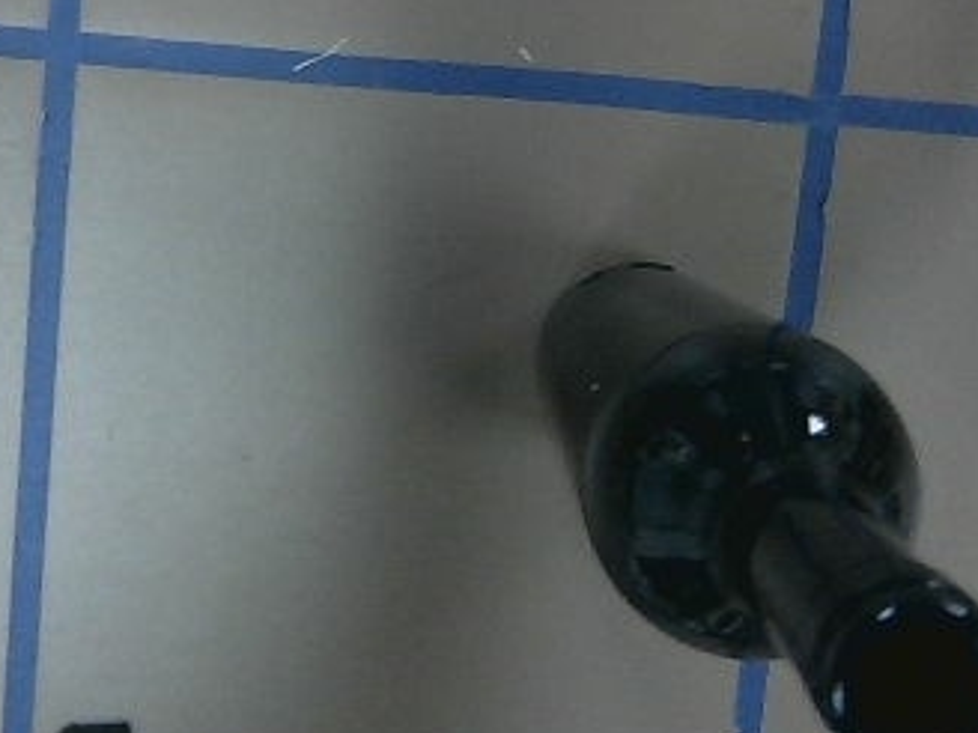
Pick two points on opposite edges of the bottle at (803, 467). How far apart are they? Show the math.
True span ~ 6.8 cm
Edge pixels: (692, 644), (864, 372)
Span in pixels = sqrt((864 - 692)**2 + (644 - 372)**2) = 322 px
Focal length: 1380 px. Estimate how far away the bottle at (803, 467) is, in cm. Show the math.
Distance = focal length * true span / span in pixels = 1380 * 6.8 / 322 = 29.1 cm
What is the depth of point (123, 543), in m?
0.449
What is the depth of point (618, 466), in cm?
29.4
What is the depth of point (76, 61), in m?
0.431
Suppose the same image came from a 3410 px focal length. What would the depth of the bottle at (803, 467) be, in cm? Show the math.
Distance = focal length * true span / span in pixels = 3410 * 6.8 / 322 = 72.0 cm
